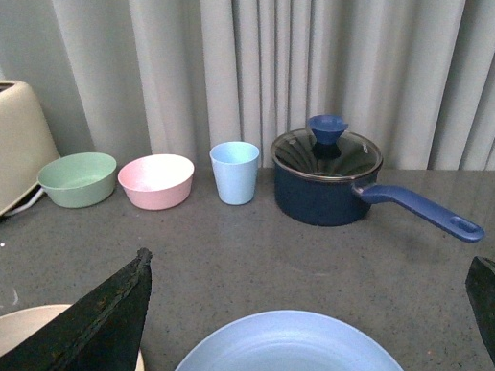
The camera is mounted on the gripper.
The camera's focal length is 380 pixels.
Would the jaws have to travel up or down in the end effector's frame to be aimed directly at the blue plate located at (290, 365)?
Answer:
down
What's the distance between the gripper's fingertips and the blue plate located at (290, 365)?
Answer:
roughly 12.1 in
